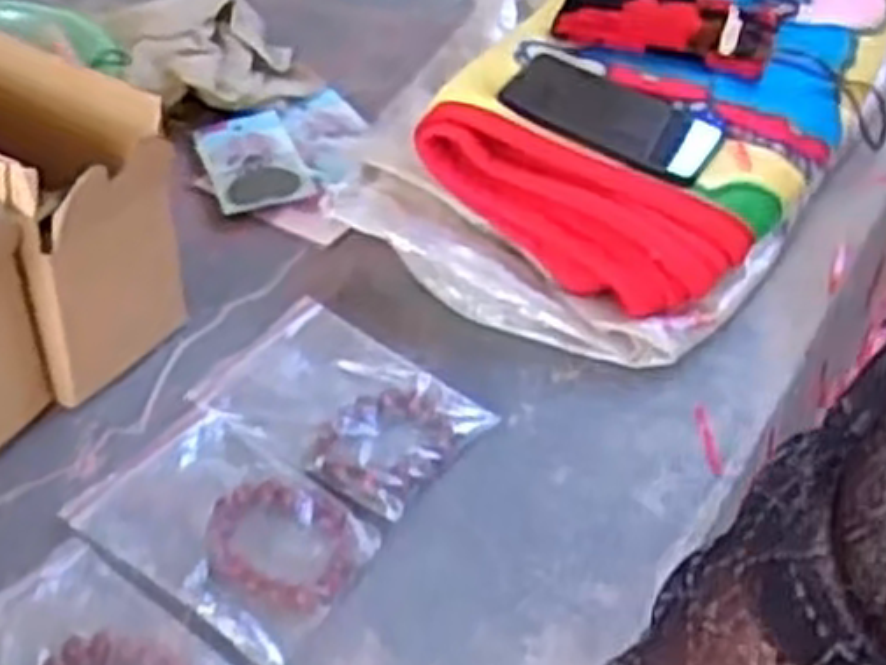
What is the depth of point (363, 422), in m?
0.85
